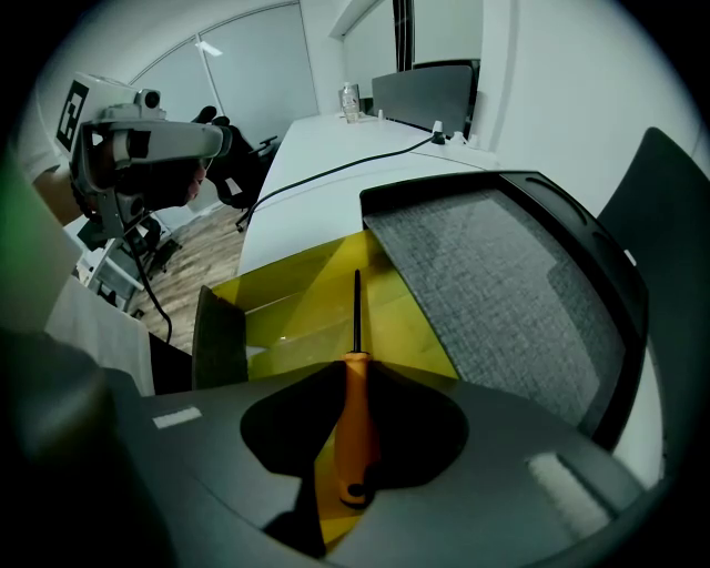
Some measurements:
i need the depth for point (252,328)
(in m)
0.139 m

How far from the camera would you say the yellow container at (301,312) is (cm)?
14.4 cm

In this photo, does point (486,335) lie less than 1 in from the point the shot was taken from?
no

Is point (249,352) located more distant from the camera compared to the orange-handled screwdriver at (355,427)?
yes

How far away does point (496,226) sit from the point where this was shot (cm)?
9.9 cm

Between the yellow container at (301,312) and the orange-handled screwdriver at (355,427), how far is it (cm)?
10.1 cm

